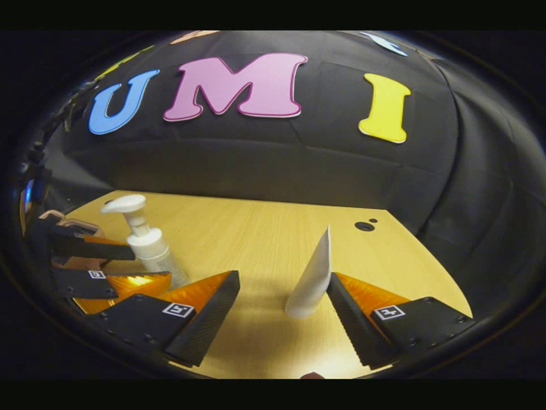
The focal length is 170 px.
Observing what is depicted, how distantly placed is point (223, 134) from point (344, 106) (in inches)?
14.13

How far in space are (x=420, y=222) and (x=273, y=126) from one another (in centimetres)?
82.2

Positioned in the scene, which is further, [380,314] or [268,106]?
[268,106]

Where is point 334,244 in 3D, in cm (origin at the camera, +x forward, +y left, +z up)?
(35.4, -13.4, -9.6)

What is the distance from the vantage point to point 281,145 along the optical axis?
1.522 feet

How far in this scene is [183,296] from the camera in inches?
3.47

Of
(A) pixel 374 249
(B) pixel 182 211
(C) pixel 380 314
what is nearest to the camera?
(C) pixel 380 314

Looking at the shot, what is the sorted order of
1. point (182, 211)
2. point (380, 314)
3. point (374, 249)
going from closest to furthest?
point (380, 314)
point (374, 249)
point (182, 211)

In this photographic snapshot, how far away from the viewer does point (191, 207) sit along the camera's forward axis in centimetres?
47.2

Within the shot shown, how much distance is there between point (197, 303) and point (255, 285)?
169 mm

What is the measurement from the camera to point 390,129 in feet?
1.277

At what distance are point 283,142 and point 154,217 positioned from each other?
0.436m

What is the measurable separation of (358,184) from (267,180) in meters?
0.301

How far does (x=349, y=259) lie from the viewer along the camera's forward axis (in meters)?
0.304

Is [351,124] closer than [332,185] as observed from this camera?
Yes

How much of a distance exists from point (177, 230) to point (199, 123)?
34.9 cm

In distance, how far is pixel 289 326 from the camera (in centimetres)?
16.5

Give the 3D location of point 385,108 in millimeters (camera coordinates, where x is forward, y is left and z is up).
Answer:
(348, -340, 359)

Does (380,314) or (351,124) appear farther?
(351,124)

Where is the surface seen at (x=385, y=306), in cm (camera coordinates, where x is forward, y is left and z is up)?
(6.7, -6.9, -6.8)

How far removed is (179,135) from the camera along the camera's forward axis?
1.432ft

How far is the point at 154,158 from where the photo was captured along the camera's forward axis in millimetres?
478

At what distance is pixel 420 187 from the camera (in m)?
0.494
